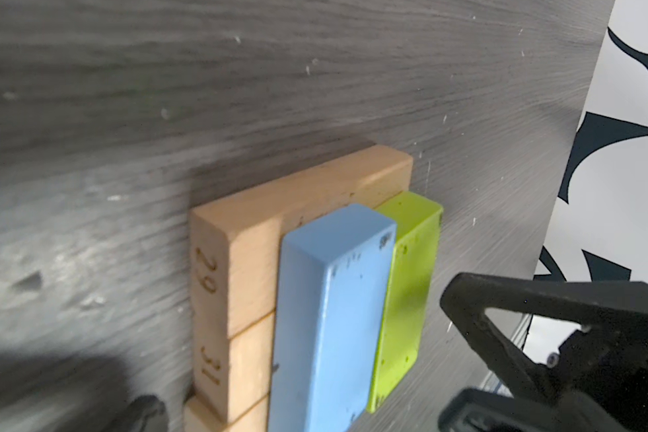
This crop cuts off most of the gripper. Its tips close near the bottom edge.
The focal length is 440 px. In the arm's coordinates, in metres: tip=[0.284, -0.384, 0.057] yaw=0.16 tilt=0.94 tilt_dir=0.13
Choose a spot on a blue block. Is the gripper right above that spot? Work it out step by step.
Blue block: at (337, 255)
Where the gripper would land: (279, 371)
Offset right in the picture: about 0.013 m
Offset up in the picture: about 0.026 m
Picture right, in the arm's axes = (cos(yaw), sin(yaw)) = (cos(0.16), sin(0.16)) = (0.987, 0.159)
Picture up, in the arm's axes = (-sin(yaw), cos(yaw)) = (-0.159, 0.987)
Move = offset right * picture right + offset up * picture up = 0.013 * (0.987, 0.159) + 0.026 * (-0.159, 0.987) = (0.009, 0.028) m
New position = tip + move = (0.284, -0.384) + (0.009, 0.028) = (0.293, -0.356) m
Distance to move = sqrt(0.009^2 + 0.028^2) = 0.029 m
Lined up (within 0.02 m)? 0.029 >= 0.02, so no
